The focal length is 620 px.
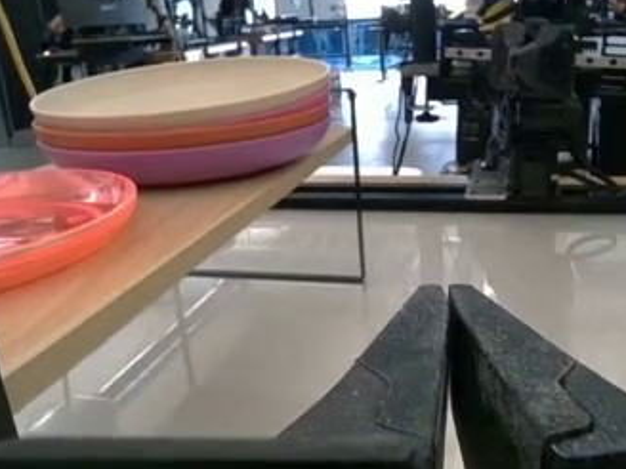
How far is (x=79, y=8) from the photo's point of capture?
14.140ft

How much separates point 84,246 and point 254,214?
0.352ft

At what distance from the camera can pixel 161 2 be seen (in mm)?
4660

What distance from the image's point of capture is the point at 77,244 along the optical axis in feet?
0.91

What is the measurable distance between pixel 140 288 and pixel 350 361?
0.774ft

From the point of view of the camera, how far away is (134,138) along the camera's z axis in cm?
35.6

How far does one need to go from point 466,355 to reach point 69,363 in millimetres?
174

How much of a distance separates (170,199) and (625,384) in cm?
31.5

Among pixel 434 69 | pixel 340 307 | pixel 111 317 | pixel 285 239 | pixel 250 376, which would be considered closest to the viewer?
pixel 111 317

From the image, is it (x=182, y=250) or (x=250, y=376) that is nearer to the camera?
(x=182, y=250)

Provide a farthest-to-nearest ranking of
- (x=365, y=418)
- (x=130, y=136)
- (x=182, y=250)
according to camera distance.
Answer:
1. (x=130, y=136)
2. (x=182, y=250)
3. (x=365, y=418)

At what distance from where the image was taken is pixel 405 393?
0.07 m

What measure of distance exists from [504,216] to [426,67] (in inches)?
18.17

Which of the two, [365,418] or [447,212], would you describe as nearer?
[365,418]

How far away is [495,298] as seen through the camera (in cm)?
53.5

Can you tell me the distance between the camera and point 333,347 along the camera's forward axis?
0.48 m

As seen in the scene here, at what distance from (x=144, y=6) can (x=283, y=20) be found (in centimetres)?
102.0

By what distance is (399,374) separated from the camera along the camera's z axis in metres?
0.07

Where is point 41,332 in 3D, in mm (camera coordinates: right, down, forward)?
(-93, 34, 227)

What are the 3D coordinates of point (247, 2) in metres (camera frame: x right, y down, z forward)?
(-0.509, -1.842, 4.938)

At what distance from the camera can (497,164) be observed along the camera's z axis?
83.5 centimetres

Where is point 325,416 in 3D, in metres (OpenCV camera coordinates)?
(0.001, 0.019, 0.064)

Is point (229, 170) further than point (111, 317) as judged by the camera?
Yes
